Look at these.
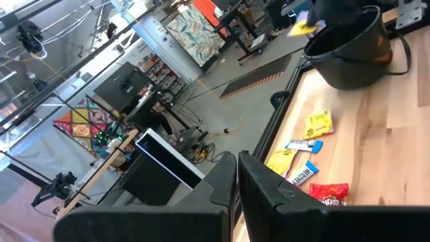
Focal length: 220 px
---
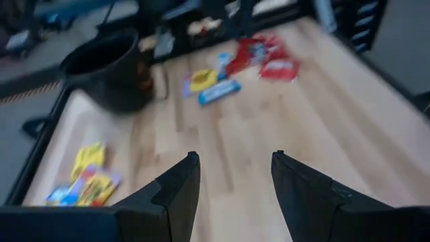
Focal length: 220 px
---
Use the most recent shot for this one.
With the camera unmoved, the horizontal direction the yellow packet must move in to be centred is right.
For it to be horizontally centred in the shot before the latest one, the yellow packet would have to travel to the left.
